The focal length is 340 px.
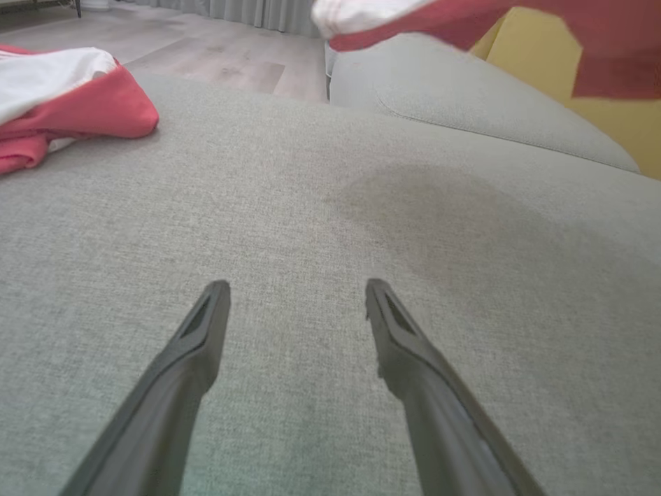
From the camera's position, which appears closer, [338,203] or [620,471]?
[620,471]

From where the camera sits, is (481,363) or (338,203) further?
(338,203)

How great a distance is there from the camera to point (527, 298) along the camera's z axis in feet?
0.644

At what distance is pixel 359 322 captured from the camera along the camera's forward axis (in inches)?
6.32

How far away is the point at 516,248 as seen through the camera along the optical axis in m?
0.228

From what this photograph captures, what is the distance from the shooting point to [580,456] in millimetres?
142

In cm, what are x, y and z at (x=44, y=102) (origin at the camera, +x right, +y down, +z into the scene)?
(-16.9, -8.7, 18.6)

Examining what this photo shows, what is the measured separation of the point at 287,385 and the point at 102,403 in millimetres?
68

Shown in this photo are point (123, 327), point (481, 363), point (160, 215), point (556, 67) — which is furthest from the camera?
point (556, 67)

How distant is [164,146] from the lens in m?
0.238

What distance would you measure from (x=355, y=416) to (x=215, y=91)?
0.353 m

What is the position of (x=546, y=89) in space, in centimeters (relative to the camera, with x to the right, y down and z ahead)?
(64.9, -47.6, 109.5)

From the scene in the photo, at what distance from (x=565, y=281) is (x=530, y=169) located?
0.541 ft

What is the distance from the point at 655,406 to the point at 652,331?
51 mm

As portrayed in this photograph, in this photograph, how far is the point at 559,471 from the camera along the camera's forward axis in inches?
5.35

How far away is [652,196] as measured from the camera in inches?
14.56

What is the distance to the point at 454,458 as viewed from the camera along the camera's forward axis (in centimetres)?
5.8

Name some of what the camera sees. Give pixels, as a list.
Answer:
- red garment (617, 38)
